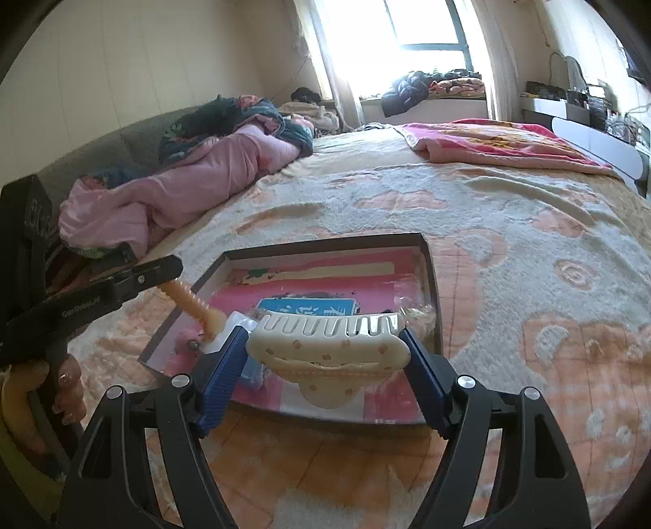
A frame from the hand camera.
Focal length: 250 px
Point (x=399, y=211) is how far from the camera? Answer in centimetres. 42
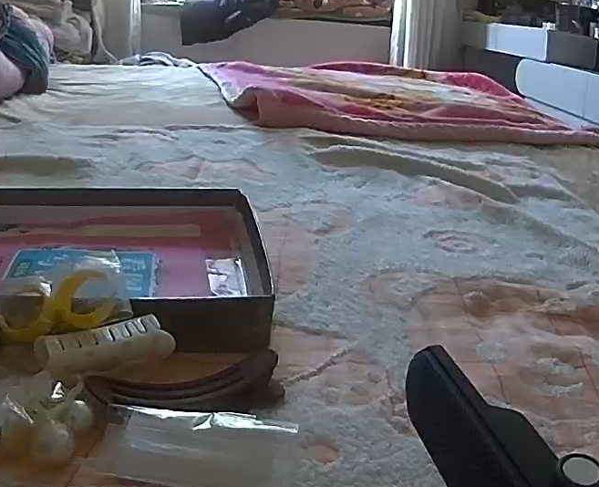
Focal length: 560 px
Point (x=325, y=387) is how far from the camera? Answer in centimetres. 32
